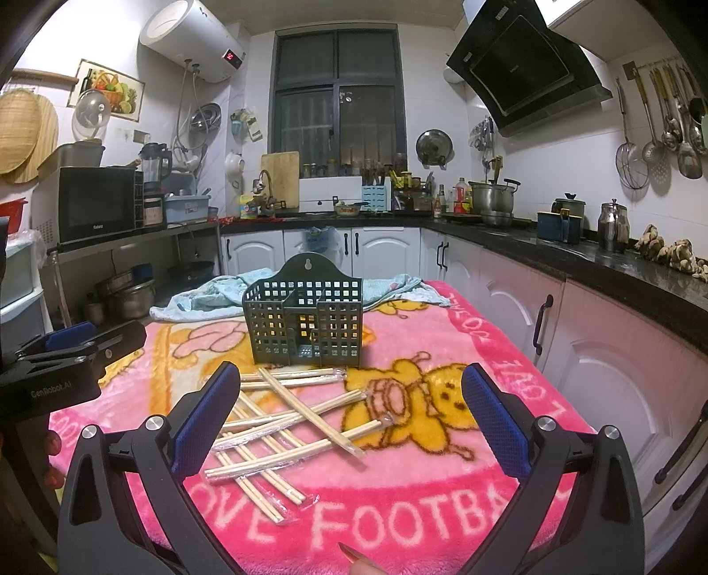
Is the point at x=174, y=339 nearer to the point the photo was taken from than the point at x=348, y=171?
yes
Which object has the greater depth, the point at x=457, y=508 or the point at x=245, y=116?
the point at x=245, y=116
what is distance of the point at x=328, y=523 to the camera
16 cm
